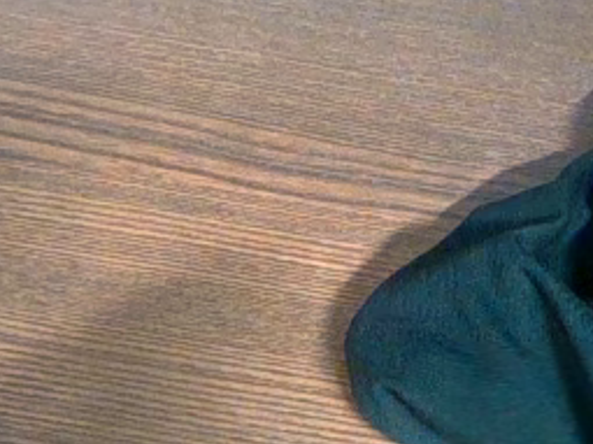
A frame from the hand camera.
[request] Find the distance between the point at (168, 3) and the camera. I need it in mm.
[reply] 323 millimeters from the camera.
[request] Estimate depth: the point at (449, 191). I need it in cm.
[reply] Approximately 28 centimeters.
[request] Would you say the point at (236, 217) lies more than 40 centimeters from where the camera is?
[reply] no
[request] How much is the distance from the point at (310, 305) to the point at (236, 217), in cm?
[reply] Best guess: 4 centimeters.
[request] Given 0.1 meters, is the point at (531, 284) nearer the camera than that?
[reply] no
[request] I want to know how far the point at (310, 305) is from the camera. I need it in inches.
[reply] I'd estimate 10 inches.
